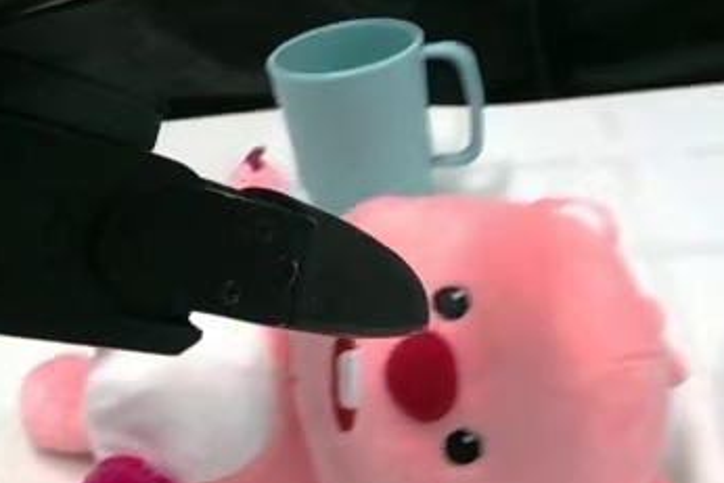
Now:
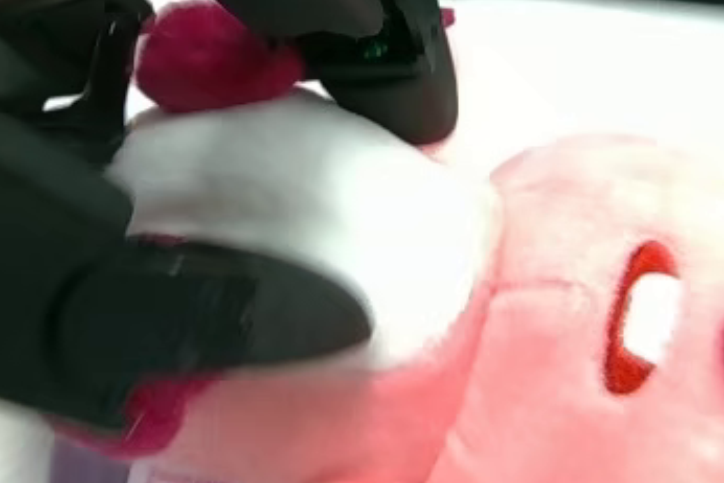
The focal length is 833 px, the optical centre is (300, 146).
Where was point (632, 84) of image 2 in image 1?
out of view
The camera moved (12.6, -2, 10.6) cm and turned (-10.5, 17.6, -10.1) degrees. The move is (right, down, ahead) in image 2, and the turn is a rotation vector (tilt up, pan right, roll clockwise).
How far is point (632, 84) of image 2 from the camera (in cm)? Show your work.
In image 1: out of view, so can't triangulate
Estimated depth ≈ 43.5 cm
